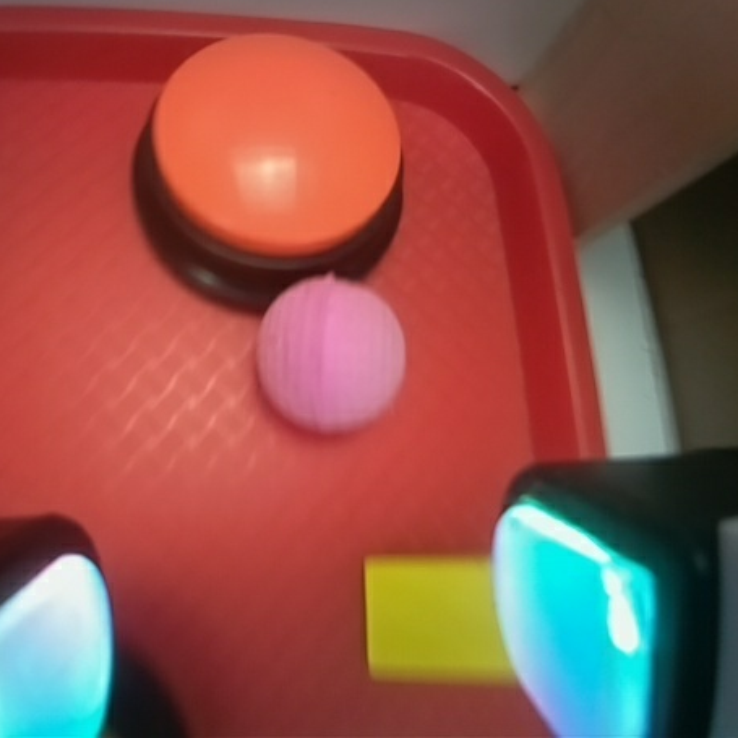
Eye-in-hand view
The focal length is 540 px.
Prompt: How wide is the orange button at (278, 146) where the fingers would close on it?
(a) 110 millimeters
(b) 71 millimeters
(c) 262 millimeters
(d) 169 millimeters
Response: b

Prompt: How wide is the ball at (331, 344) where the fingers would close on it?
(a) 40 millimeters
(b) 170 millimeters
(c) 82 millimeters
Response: a

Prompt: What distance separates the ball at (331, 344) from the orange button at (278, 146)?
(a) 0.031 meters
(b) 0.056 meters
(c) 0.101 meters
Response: b

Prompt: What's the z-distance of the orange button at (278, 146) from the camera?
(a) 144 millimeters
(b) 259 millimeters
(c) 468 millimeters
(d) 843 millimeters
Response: a

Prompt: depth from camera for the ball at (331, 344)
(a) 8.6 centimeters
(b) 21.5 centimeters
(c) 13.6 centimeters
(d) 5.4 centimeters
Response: c

